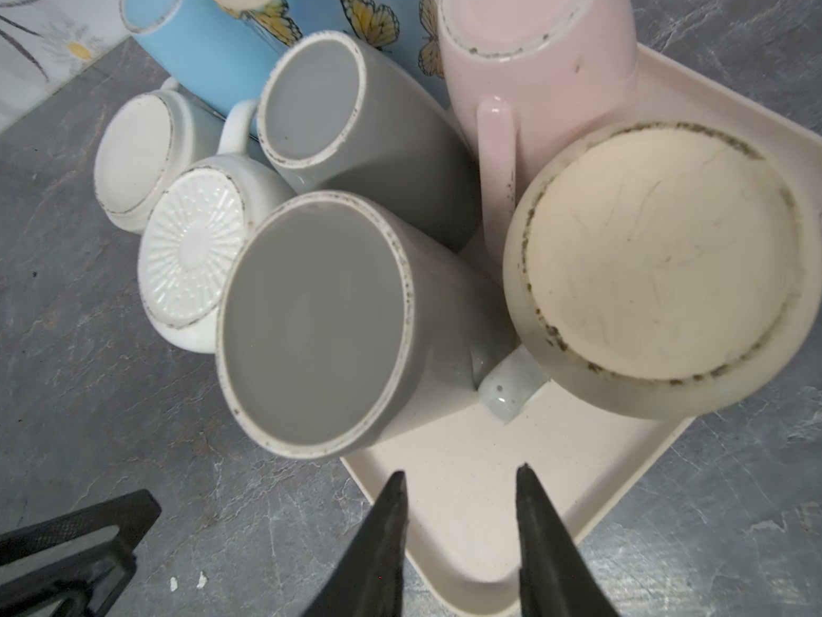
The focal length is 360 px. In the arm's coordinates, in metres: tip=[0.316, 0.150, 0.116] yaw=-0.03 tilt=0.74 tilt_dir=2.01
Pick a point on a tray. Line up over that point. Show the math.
Tray: pixel (574, 456)
Going straight down, the gripper lands at: (532, 431)
Offset right in the image ≈ 0.021 m
Offset up in the image ≈ -0.009 m
Image right, in the arm's axes = (cos(yaw), sin(yaw)) = (cos(-0.03), sin(-0.03)) = (1.000, -0.030)
Image up, in the arm's axes = (-sin(yaw), cos(yaw)) = (0.030, 1.000)
Move = offset right × image right + offset up × image up = 0.021 × (1.000, -0.030) + (-0.009) × (0.030, 1.000) = (0.021, -0.010) m
Goal = tip + move = (0.316, 0.150) + (0.021, -0.010) = (0.337, 0.140) m
Length of the move = √(0.021² + (-0.010)²) = 0.023 m
Lined up already (within 0.02 m)? 0.023 ≥ 0.02, so no
